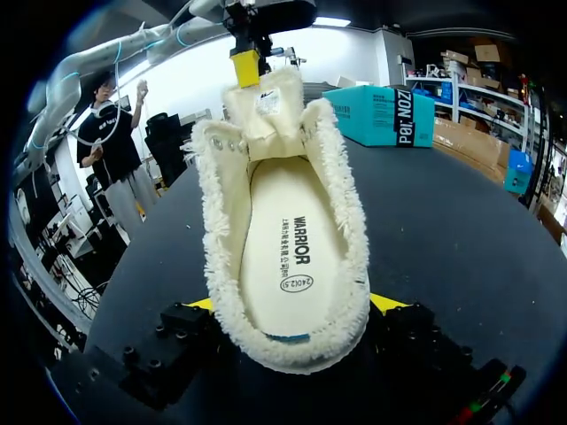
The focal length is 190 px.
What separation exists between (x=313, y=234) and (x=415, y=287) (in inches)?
3.23

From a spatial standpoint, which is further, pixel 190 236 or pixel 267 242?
pixel 190 236

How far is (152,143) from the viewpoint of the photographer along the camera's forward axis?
138.2 cm

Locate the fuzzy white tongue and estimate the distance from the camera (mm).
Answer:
[260, 112], 140 mm

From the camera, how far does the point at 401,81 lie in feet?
7.855

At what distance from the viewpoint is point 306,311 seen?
0.075m

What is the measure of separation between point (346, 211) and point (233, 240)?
0.060 meters

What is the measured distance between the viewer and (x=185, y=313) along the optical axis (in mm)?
65

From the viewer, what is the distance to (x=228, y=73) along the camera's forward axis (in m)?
2.261

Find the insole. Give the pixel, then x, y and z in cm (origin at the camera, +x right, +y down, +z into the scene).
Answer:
[283, 230], at (-0.7, 0.3, 11.8)

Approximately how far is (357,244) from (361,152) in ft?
1.086

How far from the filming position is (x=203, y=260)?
14.8cm

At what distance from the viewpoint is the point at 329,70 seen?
96.67 inches

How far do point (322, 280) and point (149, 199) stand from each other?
63.61 inches

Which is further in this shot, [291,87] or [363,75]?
[363,75]

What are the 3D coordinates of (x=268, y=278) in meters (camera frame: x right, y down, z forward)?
(-0.014, 0.027, 0.093)

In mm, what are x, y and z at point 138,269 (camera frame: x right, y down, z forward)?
(-169, 48, 144)

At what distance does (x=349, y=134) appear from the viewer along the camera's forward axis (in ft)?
1.435

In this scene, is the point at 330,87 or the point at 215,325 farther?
the point at 330,87
